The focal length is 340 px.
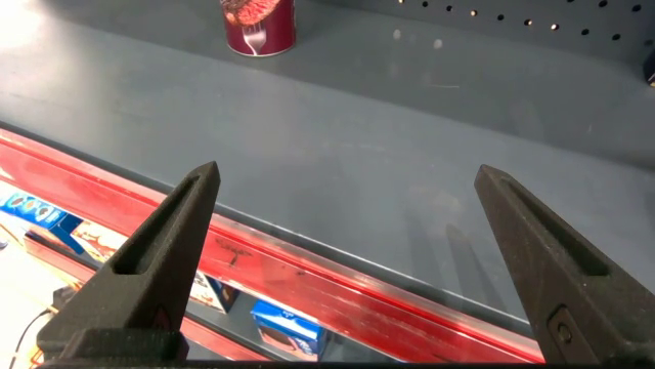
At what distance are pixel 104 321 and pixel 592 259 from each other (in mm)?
106

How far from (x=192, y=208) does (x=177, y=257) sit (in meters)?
0.016

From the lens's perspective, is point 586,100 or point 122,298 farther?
point 586,100

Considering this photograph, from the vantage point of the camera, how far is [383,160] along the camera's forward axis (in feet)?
0.698

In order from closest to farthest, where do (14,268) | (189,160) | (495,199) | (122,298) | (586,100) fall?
(122,298) → (495,199) → (189,160) → (586,100) → (14,268)

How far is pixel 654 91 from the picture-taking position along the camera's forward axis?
26.6cm

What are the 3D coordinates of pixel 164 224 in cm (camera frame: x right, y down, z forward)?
(-4.3, 1.1, 8.9)

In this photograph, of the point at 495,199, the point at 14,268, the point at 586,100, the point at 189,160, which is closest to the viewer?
the point at 495,199

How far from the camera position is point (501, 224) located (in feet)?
0.346

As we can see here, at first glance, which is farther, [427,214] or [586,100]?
[586,100]

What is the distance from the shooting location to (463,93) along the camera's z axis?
0.855 ft

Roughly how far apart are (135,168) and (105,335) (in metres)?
0.171

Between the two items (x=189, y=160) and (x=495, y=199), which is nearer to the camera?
(x=495, y=199)

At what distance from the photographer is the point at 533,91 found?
26.5 centimetres

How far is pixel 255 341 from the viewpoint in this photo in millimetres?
522

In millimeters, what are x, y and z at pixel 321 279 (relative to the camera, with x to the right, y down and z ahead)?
(-2, 48, 170)

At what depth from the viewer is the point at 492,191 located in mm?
111

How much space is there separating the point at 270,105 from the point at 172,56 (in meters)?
0.113

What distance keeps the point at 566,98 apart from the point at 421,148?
138mm

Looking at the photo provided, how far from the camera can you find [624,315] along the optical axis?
6.5 cm

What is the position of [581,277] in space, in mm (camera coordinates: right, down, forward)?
(57, 21, 74)

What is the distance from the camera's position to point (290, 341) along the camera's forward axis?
0.461 m

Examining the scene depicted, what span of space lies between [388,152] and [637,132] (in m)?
0.181
